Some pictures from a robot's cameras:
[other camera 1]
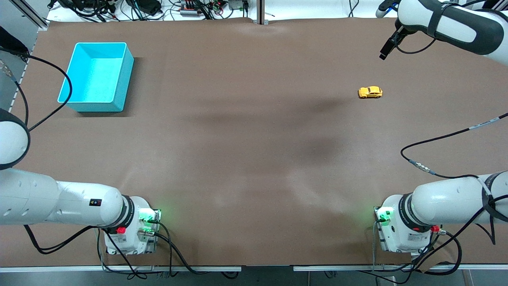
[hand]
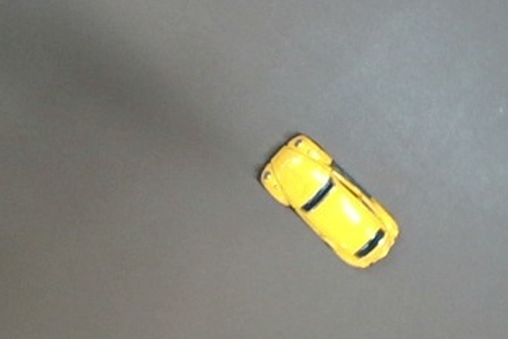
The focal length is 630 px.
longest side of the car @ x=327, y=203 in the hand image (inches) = 4
